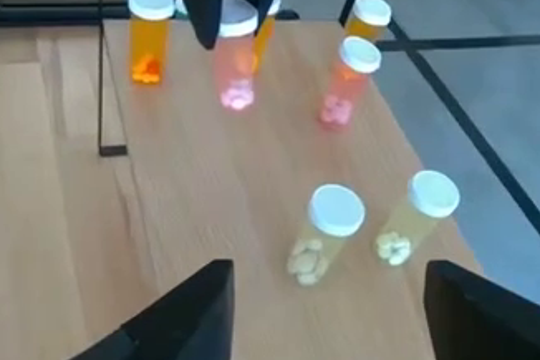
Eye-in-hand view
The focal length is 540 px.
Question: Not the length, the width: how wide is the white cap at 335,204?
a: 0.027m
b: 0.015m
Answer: a

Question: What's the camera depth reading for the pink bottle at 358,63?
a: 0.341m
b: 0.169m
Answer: a

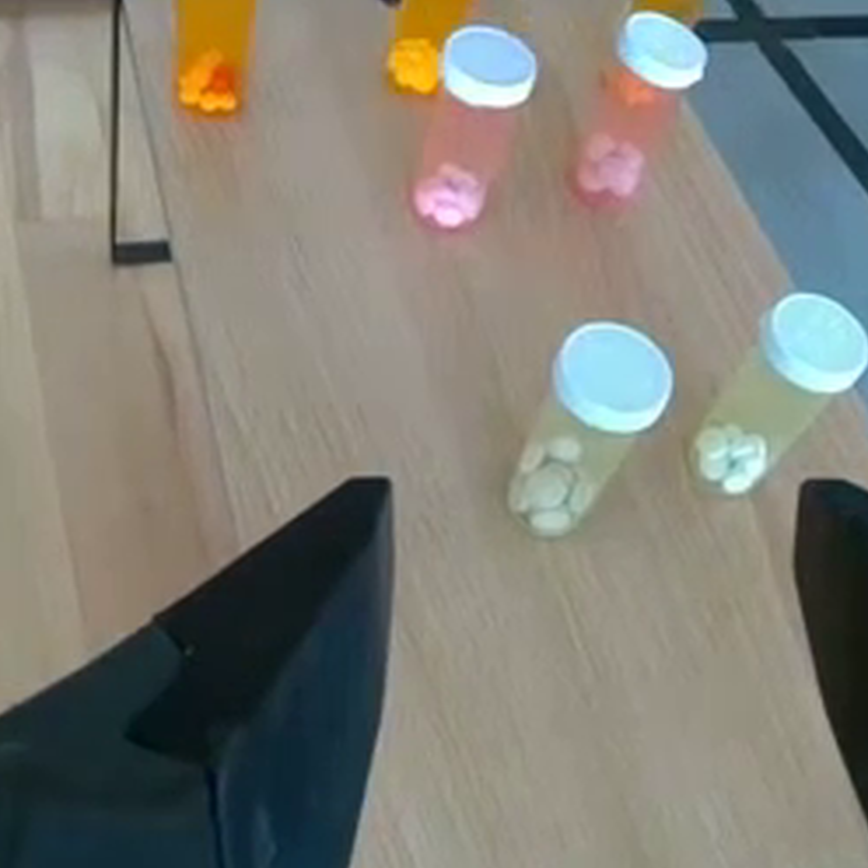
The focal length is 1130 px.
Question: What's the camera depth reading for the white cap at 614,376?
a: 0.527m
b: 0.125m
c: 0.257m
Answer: c

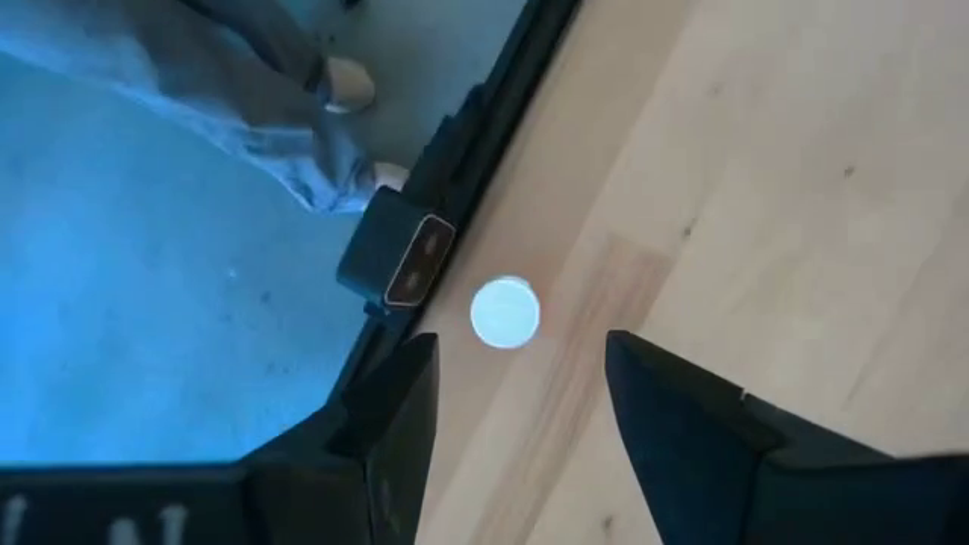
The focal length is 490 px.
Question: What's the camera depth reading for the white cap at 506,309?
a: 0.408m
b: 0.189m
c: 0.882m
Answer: b

